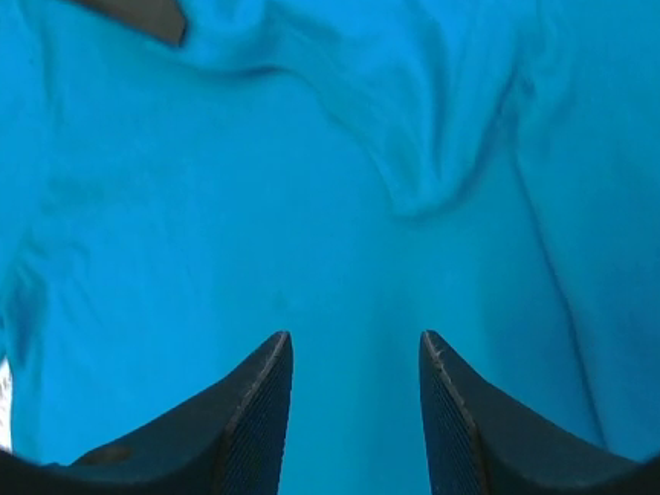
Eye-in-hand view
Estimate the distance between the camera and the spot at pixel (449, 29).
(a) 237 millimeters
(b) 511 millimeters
(a)
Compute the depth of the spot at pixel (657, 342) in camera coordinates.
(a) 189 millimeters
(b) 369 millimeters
(a)
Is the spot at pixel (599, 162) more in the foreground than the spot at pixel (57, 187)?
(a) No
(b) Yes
(b)
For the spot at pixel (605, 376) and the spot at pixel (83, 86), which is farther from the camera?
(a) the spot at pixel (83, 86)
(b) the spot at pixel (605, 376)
(a)
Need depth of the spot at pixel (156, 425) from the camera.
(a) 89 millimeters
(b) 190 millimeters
(a)
